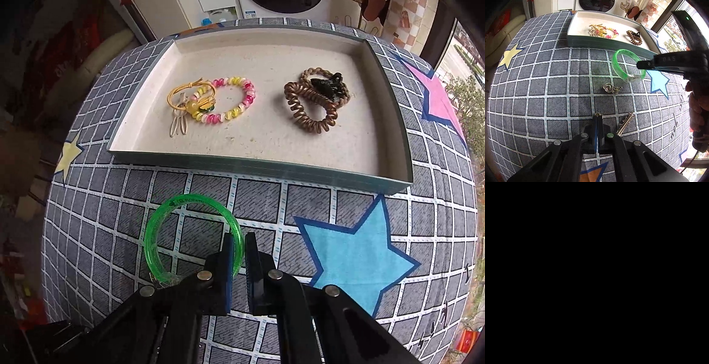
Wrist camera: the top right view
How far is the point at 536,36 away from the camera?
0.193m

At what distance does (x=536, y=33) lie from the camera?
19.6 cm
